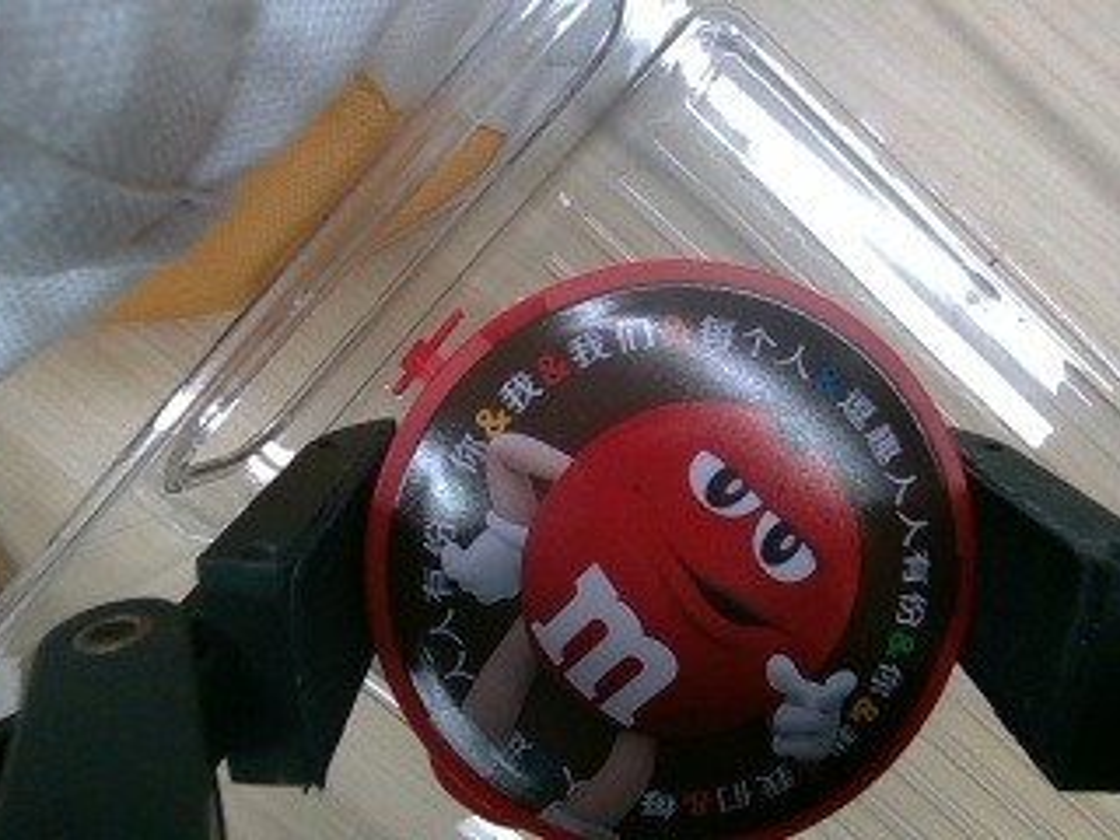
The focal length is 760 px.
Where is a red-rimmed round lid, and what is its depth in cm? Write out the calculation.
Location: (670, 516)
Edges: (369, 547), (971, 547)
Size in pixels = 971 − 369 = 602 px
Physical size ≈ 5.7 cm
Depth = focal length × physical size ÷ size in pixels = 760 × 5.7 ÷ 602 = 7.2 cm
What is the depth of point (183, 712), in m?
0.053
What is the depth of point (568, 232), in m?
0.153
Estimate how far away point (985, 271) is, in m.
0.158
